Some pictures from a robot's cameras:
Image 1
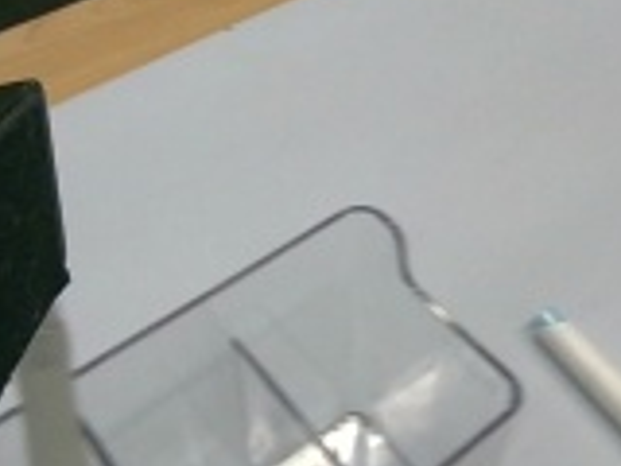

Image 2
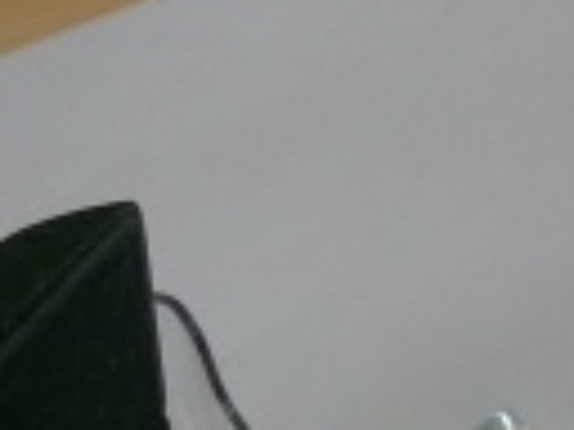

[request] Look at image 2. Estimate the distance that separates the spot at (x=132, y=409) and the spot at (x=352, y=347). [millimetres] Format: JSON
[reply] {"value_mm": 192}
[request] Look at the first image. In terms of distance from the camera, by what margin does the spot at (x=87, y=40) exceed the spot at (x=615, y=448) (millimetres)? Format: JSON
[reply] {"value_mm": 182}
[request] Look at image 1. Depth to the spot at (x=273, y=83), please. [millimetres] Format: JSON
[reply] {"value_mm": 405}
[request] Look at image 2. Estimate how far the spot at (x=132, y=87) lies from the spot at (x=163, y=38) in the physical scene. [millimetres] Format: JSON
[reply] {"value_mm": 29}
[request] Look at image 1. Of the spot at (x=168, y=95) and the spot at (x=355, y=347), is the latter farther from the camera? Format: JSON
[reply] {"value": false}
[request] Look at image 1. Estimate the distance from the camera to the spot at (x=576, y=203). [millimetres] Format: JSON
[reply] {"value_mm": 348}
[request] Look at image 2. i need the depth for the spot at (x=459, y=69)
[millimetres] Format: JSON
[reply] {"value_mm": 362}
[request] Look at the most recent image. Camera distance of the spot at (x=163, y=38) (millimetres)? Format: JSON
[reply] {"value_mm": 386}
